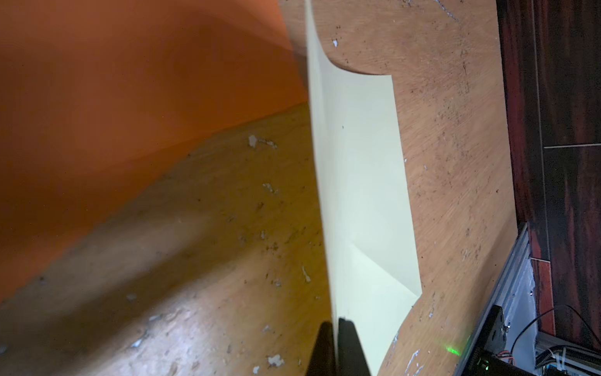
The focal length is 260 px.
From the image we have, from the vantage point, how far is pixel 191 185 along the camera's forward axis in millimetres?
122

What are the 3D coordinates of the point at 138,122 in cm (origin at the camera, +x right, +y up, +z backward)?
(-6.2, 2.4, -11.0)

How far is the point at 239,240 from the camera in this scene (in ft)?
0.444

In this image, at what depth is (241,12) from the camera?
0.432ft

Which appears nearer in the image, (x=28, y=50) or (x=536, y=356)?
(x=28, y=50)

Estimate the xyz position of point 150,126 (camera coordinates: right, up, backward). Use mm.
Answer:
(-59, 23, -112)

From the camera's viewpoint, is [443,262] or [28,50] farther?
[443,262]

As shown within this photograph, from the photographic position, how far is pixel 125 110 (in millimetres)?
108

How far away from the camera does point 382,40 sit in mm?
197

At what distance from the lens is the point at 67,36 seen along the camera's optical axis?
9.8cm

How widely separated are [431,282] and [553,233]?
0.395 meters

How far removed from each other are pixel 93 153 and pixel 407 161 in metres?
0.206

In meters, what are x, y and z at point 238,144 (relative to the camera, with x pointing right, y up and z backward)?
(-0.029, 0.020, -0.133)

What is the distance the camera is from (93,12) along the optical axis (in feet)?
0.333

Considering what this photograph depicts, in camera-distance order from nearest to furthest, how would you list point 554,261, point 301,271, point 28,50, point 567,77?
point 28,50
point 301,271
point 567,77
point 554,261

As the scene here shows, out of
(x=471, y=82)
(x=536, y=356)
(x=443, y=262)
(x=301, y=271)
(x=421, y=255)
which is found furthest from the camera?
(x=536, y=356)

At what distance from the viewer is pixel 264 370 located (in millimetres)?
145

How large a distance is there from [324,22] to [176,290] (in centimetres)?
16.1

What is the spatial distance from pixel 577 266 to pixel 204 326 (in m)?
0.647

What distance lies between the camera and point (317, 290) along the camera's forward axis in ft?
0.544

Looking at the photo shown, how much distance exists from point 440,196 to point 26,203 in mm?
288

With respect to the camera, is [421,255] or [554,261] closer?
[421,255]

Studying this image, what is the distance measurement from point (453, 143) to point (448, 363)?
23.4 cm
